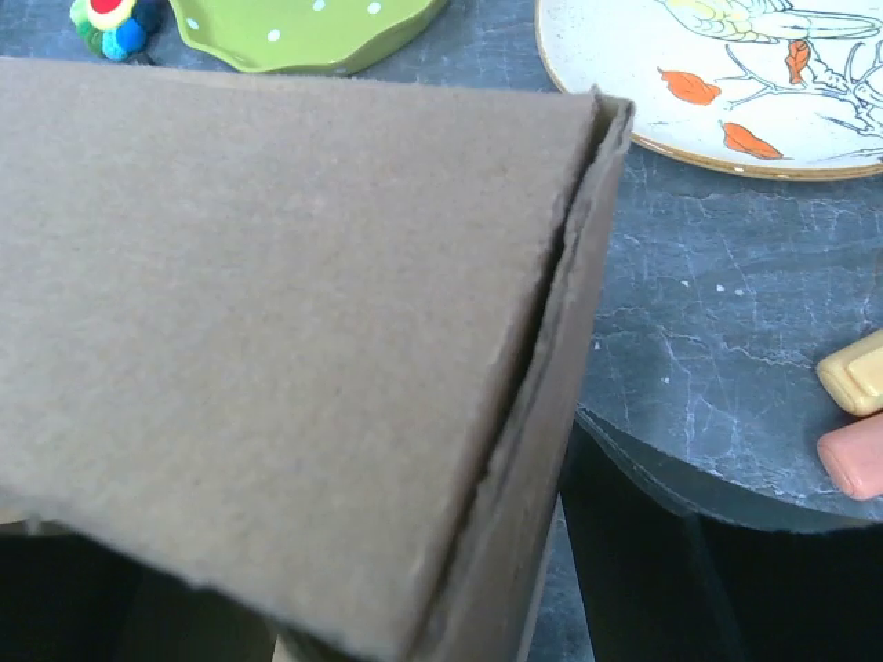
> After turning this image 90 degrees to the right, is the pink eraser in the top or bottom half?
bottom
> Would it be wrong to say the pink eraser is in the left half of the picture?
yes
